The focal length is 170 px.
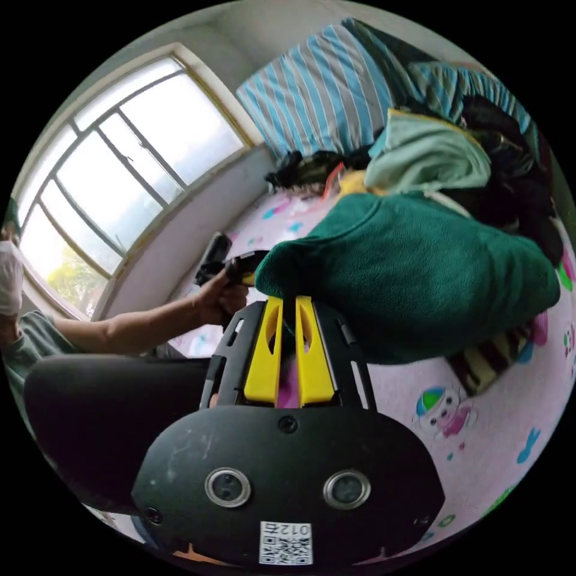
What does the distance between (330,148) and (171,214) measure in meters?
1.260

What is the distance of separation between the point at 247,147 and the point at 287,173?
37.02 inches

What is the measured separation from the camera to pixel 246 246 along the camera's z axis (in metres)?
0.907

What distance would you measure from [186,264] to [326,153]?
4.503 feet

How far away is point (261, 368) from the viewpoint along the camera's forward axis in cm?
6.8

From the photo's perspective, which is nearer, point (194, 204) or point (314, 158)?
point (314, 158)

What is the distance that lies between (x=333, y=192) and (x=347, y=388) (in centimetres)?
93.0

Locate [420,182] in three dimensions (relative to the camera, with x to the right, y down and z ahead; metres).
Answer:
(0.393, -0.325, 0.332)

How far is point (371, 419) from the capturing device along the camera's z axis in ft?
0.142

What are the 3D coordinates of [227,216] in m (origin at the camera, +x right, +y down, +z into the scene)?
(-0.526, -0.691, 1.365)

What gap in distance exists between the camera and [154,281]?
3.793 feet

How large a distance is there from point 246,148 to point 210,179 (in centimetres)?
60.8

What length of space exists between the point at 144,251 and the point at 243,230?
823 millimetres

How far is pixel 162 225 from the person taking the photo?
3.428 ft

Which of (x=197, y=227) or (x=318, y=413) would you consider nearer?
(x=318, y=413)

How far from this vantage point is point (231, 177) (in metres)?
1.226

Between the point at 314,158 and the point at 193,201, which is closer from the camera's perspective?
the point at 314,158

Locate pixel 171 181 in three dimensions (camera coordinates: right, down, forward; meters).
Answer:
(-0.994, -0.975, 1.073)

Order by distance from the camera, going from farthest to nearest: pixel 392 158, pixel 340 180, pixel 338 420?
pixel 340 180 → pixel 392 158 → pixel 338 420

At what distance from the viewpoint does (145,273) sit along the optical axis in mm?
1083

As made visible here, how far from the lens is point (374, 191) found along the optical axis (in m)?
0.470

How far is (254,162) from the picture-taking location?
1.280 metres

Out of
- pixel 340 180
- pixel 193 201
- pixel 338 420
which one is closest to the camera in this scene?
pixel 338 420
